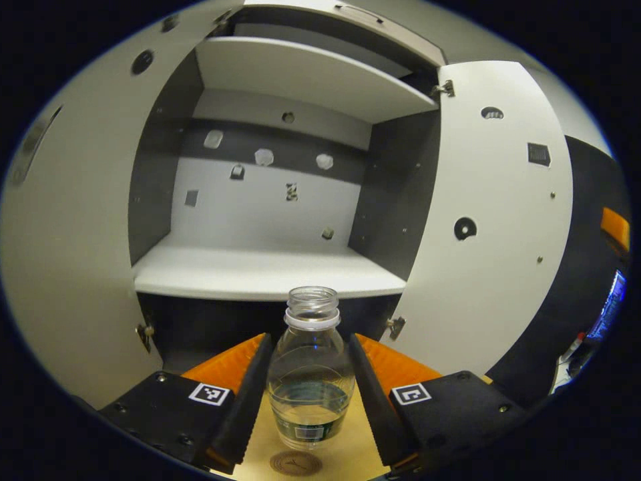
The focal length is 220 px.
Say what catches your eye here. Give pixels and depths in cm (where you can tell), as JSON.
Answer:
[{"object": "wooden table", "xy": [345, 454]}, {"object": "bottle", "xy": [310, 374], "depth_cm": 11.2}, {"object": "cabinet", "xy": [265, 274], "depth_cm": 31.6}]

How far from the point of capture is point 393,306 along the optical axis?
0.374 metres

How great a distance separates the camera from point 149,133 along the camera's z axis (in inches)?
7.36

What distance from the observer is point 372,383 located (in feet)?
0.272

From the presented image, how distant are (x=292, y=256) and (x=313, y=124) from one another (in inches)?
14.70

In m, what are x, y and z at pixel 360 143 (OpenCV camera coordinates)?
(0.115, -0.304, 0.532)

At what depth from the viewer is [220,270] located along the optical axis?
297mm

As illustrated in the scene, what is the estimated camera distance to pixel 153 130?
0.194 m

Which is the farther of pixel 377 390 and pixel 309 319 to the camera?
pixel 309 319

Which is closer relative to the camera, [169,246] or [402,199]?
[169,246]

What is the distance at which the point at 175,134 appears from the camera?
29.6 centimetres

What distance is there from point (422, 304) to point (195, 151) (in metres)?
0.584

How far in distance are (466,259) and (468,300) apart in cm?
6.8

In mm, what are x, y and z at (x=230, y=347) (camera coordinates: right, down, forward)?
(-171, 233, 334)

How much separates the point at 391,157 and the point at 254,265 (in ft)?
1.332

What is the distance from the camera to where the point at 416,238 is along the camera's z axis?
36.7 cm

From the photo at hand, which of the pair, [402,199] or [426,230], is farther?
[402,199]

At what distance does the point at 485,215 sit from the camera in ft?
0.780
